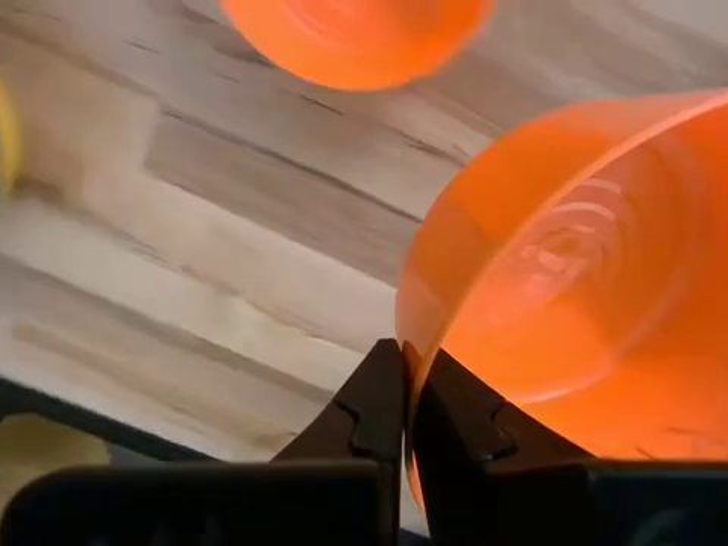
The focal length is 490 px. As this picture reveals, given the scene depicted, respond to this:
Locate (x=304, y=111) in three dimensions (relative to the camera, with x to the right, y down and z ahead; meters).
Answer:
(-0.031, -0.084, 0.257)

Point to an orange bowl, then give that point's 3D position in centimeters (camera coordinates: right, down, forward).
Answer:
[625,288], at (7.8, 0.5, 14.6)

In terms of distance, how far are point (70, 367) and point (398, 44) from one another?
11.60 inches

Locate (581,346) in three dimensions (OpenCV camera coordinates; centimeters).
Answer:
(6.7, 2.3, 15.1)

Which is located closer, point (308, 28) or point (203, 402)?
point (308, 28)

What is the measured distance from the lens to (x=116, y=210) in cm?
28.2

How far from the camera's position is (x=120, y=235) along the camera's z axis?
0.289 metres

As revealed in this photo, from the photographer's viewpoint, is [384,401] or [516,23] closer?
[384,401]

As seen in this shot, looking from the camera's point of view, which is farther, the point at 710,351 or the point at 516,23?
the point at 516,23

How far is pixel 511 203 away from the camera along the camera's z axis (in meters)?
0.089

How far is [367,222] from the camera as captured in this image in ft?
0.924

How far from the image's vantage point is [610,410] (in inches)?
5.79

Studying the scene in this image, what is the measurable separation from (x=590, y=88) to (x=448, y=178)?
82 mm

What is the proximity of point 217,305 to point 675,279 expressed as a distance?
0.247 m

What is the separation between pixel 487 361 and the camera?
0.467ft

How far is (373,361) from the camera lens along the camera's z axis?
0.091 metres

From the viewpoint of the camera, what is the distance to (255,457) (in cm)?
36.2

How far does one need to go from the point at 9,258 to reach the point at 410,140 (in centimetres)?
25.2
